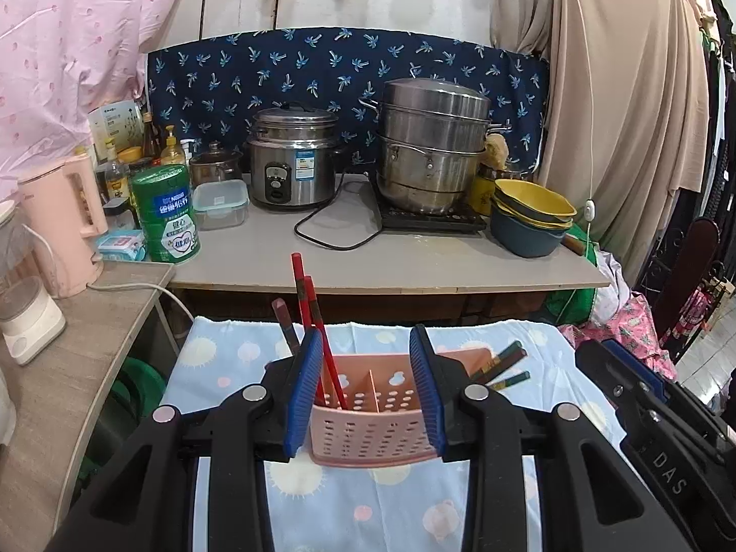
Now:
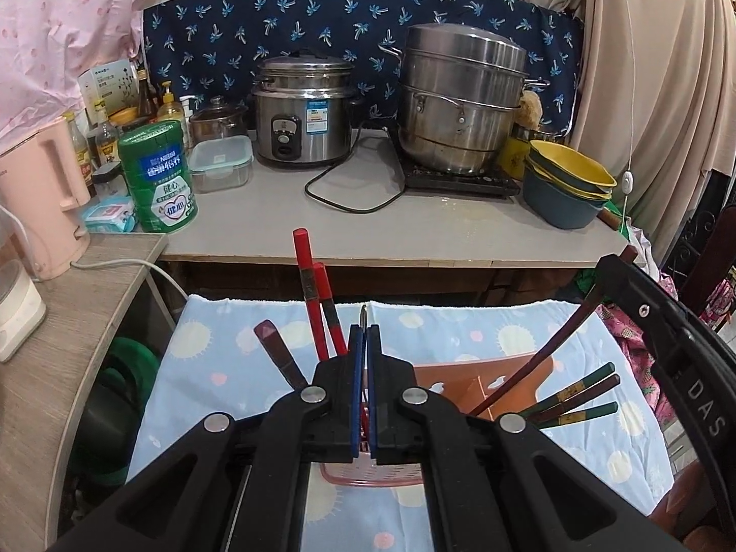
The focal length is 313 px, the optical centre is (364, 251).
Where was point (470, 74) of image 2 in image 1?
[438, 126]
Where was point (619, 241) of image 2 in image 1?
[585, 265]
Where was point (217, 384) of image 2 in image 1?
[221, 386]
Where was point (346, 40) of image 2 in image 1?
[331, 92]
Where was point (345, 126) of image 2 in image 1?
[330, 172]
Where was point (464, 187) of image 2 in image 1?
[435, 225]
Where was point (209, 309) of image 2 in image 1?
[213, 329]
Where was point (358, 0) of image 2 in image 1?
[342, 54]
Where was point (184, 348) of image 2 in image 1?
[194, 358]
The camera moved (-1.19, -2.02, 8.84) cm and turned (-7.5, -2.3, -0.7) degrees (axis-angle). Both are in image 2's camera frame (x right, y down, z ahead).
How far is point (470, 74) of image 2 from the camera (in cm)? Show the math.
Match in image 1: (438, 126)
Lens distortion: too large to triangulate
Estimated depth: about 50.7 cm
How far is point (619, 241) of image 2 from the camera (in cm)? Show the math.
Match in image 1: (585, 265)
Lens distortion: too large to triangulate
Estimated depth: about 61.4 cm
